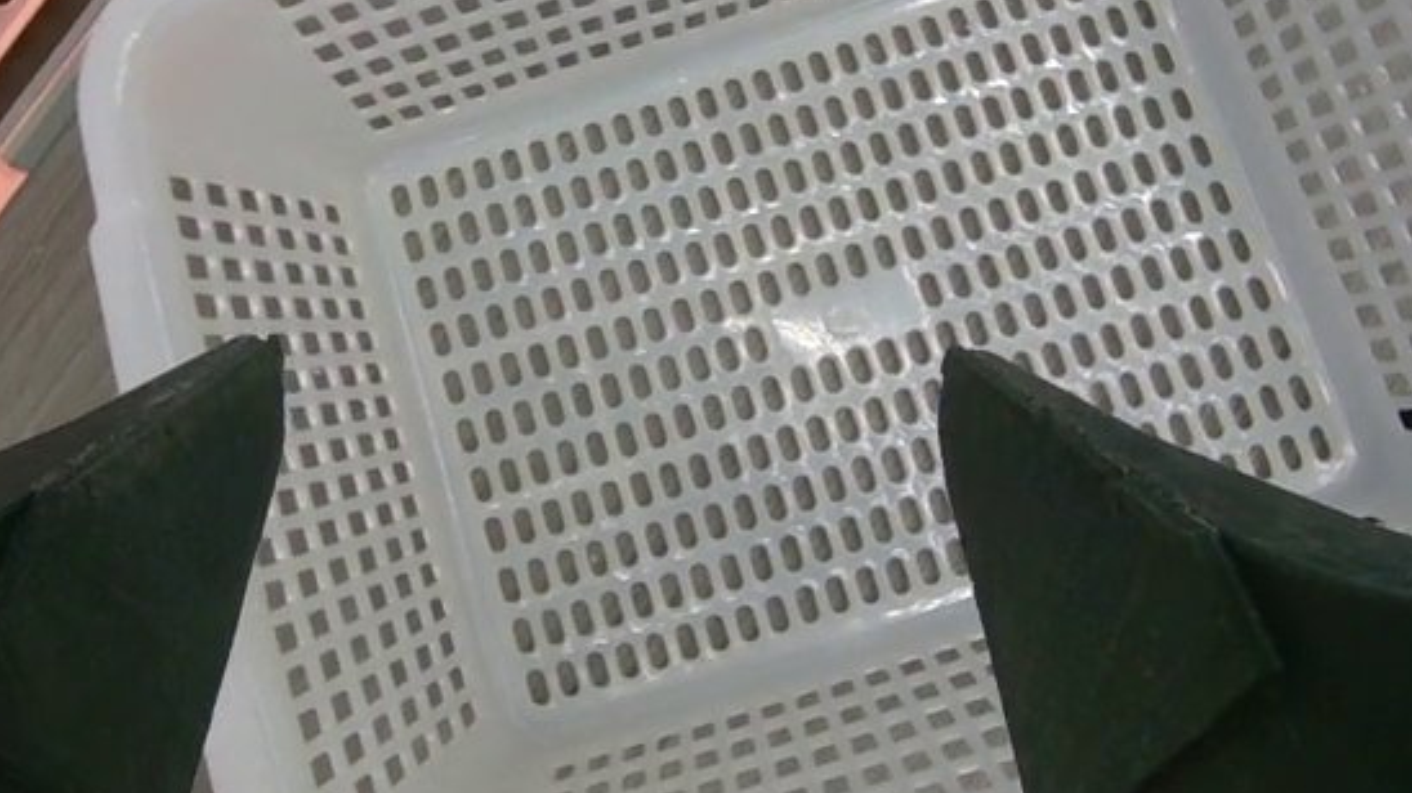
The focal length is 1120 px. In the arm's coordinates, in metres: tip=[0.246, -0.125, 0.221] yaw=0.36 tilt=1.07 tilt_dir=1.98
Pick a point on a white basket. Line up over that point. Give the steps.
White basket: pixel (1047, 24)
Going straight down, the gripper lands at: (677, 417)
Gap right in the image ≈ 0.120 m
Gap up in the image ≈ 0.124 m
Image right, in the arm's axes = (cos(yaw), sin(yaw)) = (cos(0.36), sin(0.36)) = (0.936, 0.352)
Image up, in the arm's axes = (-sin(yaw), cos(yaw)) = (-0.352, 0.936)
Move = gap right × image right + gap up × image up = 0.120 × (0.936, 0.352) + 0.124 × (-0.352, 0.936) = (0.069, 0.158) m
Goal = tip + move = (0.246, -0.125) + (0.069, 0.158) = (0.315, 0.033) m
Distance to move = √(0.069² + 0.158²) = 0.172 m
Lined up to begin with (within 0.02 m)? 0.172 ≥ 0.02, so no
